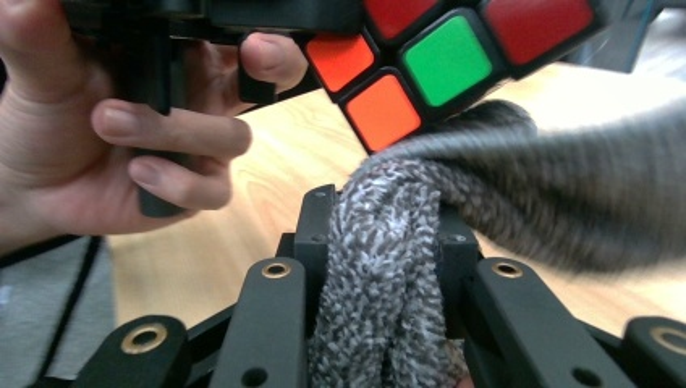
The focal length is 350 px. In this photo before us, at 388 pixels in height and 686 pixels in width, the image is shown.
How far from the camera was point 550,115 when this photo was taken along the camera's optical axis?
378 millimetres

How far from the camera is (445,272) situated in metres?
0.074

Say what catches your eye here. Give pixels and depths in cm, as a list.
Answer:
- bunched grey cloth [389,267]: 6.8 cm

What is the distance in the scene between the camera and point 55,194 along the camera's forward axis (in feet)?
0.500

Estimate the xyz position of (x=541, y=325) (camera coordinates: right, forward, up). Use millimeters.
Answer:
(32, 56, -21)

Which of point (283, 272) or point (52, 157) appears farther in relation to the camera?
point (52, 157)

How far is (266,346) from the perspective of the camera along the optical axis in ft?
0.166

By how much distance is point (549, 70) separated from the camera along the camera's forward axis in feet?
1.600

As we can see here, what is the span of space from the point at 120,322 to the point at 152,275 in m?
0.038

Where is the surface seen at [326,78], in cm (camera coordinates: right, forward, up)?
(-0.4, 8.9, 2.9)

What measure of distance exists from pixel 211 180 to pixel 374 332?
0.392 feet

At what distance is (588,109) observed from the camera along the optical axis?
38.1 cm

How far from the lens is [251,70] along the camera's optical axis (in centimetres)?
14.1

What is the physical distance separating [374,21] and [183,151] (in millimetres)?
100

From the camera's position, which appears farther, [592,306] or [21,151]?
[592,306]

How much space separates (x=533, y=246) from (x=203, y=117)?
0.418 ft

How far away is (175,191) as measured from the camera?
14.5cm

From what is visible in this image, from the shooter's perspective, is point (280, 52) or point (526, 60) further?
point (280, 52)
